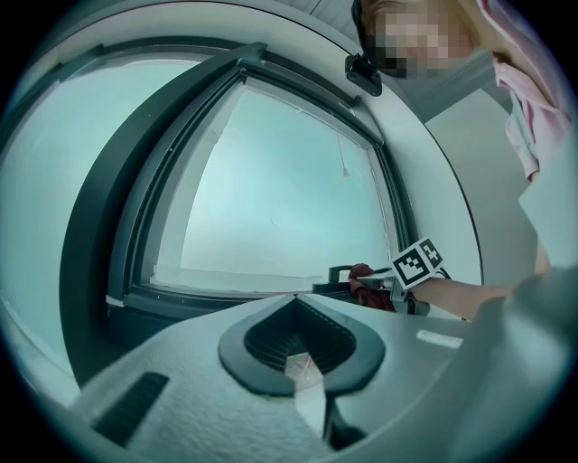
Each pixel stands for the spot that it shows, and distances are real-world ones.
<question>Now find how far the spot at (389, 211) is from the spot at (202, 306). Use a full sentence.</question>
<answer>Going straight from the spot at (202, 306) to the spot at (389, 211) covers 73.4 cm.</answer>
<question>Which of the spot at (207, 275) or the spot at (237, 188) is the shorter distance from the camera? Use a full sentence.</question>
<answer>Of the spot at (237, 188) and the spot at (207, 275), the one nearer the lens is the spot at (207, 275).</answer>
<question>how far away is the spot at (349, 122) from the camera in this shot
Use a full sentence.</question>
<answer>Seen from the camera, the spot at (349, 122) lies at a depth of 53.4 cm.</answer>
